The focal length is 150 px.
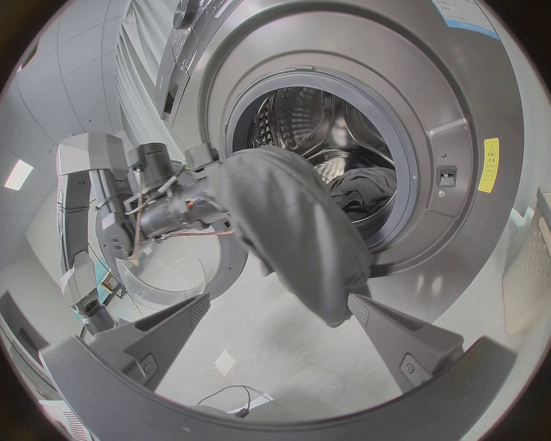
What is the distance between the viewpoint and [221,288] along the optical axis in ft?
1.44

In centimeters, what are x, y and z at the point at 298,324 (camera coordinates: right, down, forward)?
(8.4, 38.7, 48.5)

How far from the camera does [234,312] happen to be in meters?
0.66

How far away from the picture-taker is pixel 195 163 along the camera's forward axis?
0.16m

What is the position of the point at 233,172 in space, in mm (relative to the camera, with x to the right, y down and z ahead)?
(-39, -44, 132)

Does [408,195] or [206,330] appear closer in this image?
[408,195]

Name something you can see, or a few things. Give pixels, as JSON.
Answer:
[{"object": "hanging garment", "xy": [293, 229]}]

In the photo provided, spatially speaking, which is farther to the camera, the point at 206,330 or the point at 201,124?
the point at 206,330

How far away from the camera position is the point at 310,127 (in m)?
0.41

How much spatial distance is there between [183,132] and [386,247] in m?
0.49

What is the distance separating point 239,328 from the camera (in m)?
0.57

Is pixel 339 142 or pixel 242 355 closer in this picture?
pixel 339 142

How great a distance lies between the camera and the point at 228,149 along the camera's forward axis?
0.854 ft

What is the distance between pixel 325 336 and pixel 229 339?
1.375ft

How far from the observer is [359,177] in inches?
12.21

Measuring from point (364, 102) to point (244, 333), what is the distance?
773 mm

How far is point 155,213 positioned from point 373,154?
19.66 inches

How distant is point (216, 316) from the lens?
676mm
